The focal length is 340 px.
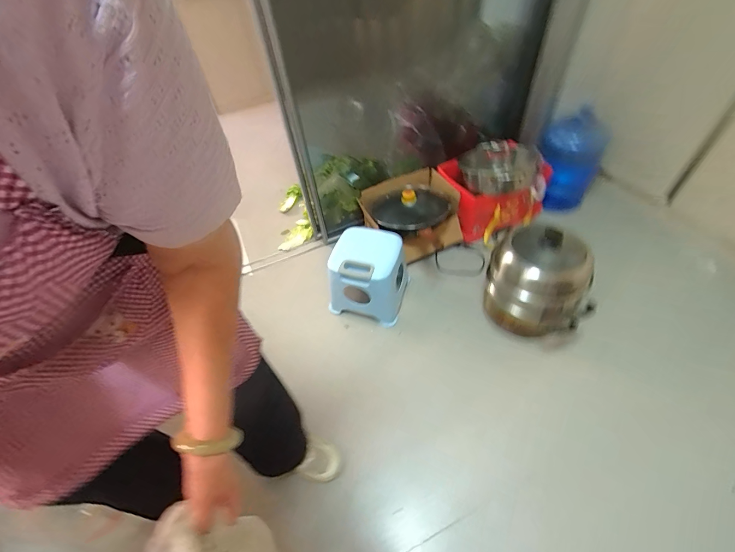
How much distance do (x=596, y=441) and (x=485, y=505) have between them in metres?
0.340

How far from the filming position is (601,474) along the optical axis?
0.869m

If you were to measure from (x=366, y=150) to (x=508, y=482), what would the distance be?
1.539 metres

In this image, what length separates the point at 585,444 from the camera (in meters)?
0.903

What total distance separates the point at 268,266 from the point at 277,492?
82.2cm

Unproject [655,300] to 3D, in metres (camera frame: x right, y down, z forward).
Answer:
(1.365, 0.115, 1.602)

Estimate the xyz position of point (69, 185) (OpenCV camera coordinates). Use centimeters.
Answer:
(-17.4, -5.3, 19.7)

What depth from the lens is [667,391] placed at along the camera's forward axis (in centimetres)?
165.0

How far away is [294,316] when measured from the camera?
1.296 meters

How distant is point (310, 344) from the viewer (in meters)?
1.225

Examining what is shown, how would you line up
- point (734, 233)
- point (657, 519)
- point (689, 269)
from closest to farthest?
point (657, 519) → point (734, 233) → point (689, 269)

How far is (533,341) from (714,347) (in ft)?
3.373

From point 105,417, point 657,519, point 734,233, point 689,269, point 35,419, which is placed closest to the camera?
point 35,419

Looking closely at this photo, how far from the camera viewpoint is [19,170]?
169 millimetres

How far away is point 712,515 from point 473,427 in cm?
53.5

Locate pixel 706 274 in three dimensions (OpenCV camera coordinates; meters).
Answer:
(1.439, -0.008, 1.433)

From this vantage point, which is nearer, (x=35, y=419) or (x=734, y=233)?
(x=35, y=419)

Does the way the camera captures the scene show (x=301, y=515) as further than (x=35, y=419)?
Yes

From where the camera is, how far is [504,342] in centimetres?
116.6

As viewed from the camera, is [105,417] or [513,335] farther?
[513,335]

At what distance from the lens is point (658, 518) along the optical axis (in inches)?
31.58

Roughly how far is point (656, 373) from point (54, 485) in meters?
2.223

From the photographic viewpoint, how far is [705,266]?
56.09 inches
